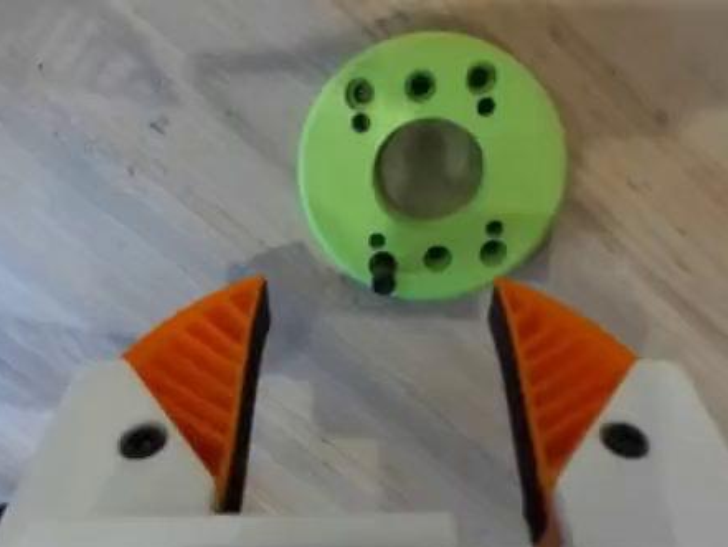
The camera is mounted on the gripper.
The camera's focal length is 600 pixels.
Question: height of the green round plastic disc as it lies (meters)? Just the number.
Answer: 0.021

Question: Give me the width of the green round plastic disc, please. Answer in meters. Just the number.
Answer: 0.089

